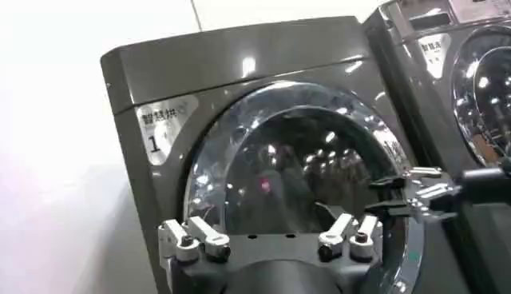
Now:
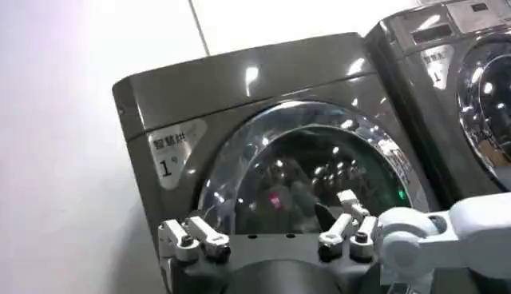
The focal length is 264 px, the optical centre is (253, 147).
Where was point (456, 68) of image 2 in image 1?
[452, 58]
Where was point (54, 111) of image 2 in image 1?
[41, 89]
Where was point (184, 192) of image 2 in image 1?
[172, 172]
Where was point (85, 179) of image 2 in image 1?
[72, 160]
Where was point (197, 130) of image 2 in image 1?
[188, 107]
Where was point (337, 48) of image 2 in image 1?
[335, 31]
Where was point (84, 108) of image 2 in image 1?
[73, 88]
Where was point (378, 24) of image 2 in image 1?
[377, 9]
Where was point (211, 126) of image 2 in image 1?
[203, 103]
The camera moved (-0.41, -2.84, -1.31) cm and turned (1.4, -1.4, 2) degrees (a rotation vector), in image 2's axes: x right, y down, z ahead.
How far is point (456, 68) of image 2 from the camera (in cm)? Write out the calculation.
Match in image 1: (452, 58)
Lens distortion: small
Without the rotation = (452, 58) rotated by (-1.4, 1.4, -2) degrees = (457, 56)
Shift in y = 56 - 68 = -12 px
Pixels from centre = 56 - 147 = -91 px
Depth = (focal length * move down - pixels from centre * move ahead) / shift = (264 * (-2.84) - (-91) * (-1.31)) / (-12) = (-749.76 - 119.21) / (-12) = -868.97 / (-12) = 72.4 cm
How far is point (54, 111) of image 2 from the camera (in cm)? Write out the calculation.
Match in image 1: (41, 89)
Lens distortion: small
Without the rotation = (41, 89) rotated by (-1.4, 1.4, -2) degrees = (51, 104)
Shift in y = 104 - 111 = -7 px, too small to triangulate
Depth by eye ≈ 114.9 cm
